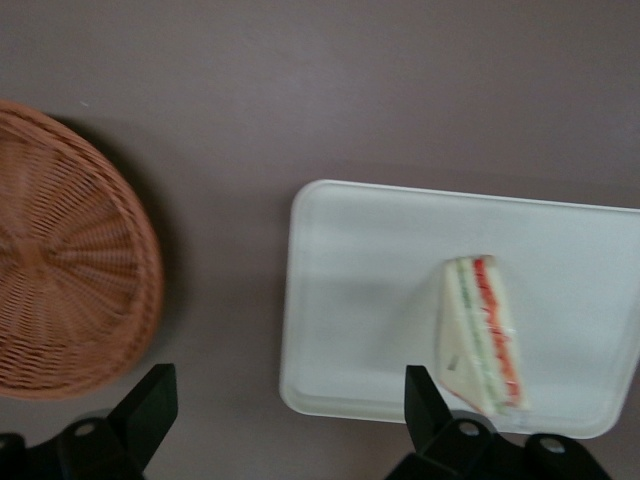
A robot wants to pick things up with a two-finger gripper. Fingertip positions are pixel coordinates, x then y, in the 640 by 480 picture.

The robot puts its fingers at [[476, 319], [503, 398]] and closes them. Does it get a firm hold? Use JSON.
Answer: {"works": false, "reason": "slips"}

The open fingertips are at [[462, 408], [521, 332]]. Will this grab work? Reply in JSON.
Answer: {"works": false, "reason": "slips"}

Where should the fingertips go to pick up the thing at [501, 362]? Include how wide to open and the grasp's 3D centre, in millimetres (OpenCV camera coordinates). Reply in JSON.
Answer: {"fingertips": [[441, 386], [537, 370]], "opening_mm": 85, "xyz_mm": [149, 119, 346]}

